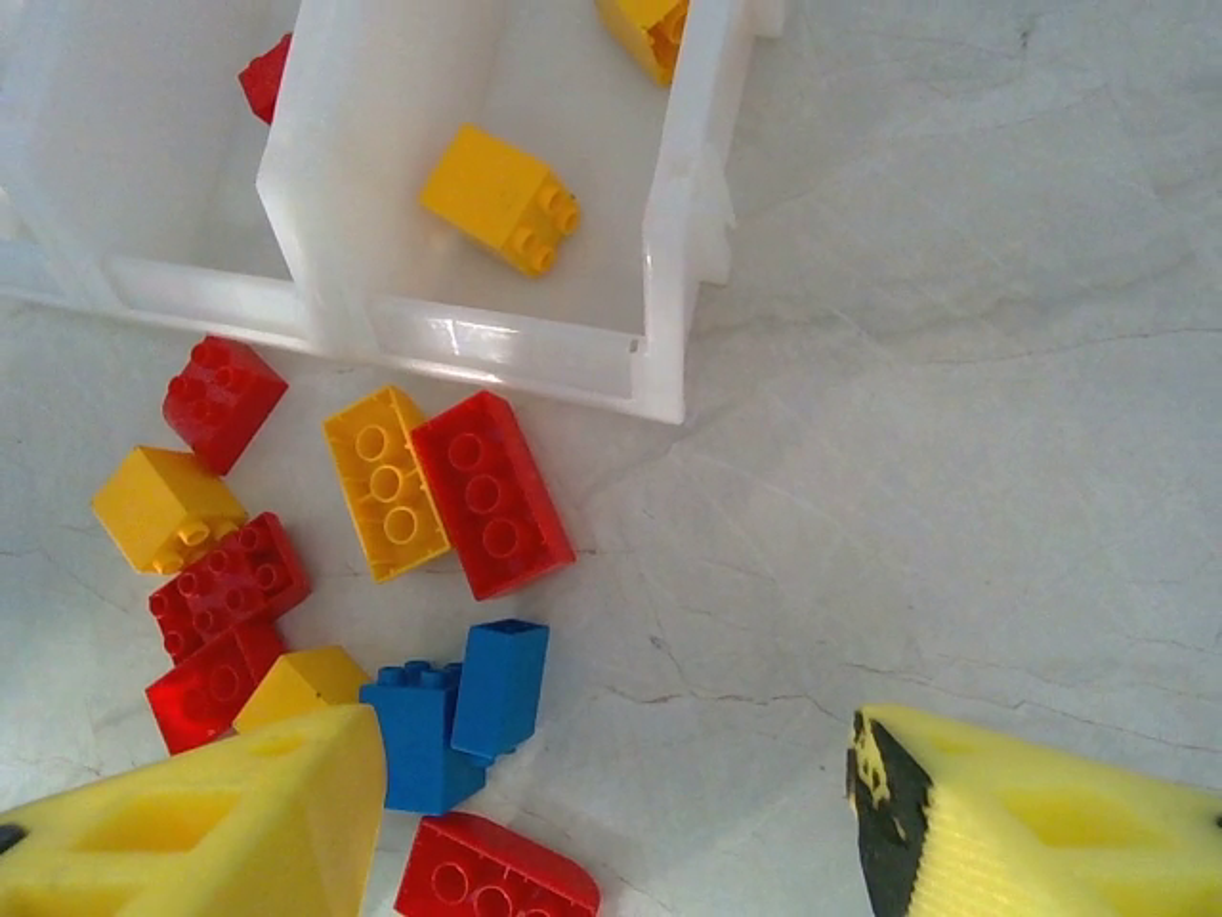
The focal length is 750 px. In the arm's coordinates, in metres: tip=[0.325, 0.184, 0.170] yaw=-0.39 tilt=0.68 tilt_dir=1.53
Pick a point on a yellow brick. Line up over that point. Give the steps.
Yellow brick: at (388, 497)
Going straight down, the gripper lands at: (743, 648)
Offset right in the image ≈ -0.120 m
Offset up in the image ≈ 0.052 m
Image right, in the arm's axes = (cos(yaw), sin(yaw)) = (cos(-0.39), sin(-0.39)) = (0.925, -0.380)
Image up, in the arm's axes = (-sin(yaw), cos(yaw)) = (0.380, 0.925)
Move = offset right × image right + offset up × image up = -0.120 × (0.925, -0.380) + 0.052 × (0.380, 0.925) = (-0.091, 0.094) m
New position = tip + move = (0.325, 0.184) + (-0.091, 0.094) = (0.234, 0.278) m
Length of the move = √((-0.091)² + 0.094²) = 0.131 m
Already lined up (within 0.02 m)? 0.131 ≥ 0.02, so no
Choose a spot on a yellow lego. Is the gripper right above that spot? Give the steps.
Yellow lego: at (489, 190)
Going straight down, the gripper lands at: (743, 648)
Offset right in the image ≈ -0.072 m
Offset up in the image ≈ 0.150 m
Image right, in the arm's axes = (cos(yaw), sin(yaw)) = (cos(-0.39), sin(-0.39)) = (0.925, -0.380)
Image up, in the arm's axes = (-sin(yaw), cos(yaw)) = (0.380, 0.925)
Move = offset right × image right + offset up × image up = -0.072 × (0.925, -0.380) + 0.150 × (0.380, 0.925) = (-0.010, 0.166) m
New position = tip + move = (0.325, 0.184) + (-0.010, 0.166) = (0.315, 0.350) m
Length of the move = √((-0.010)² + 0.166²) = 0.166 m
Lined up (within 0.02 m)? 0.166 ≥ 0.02, so no
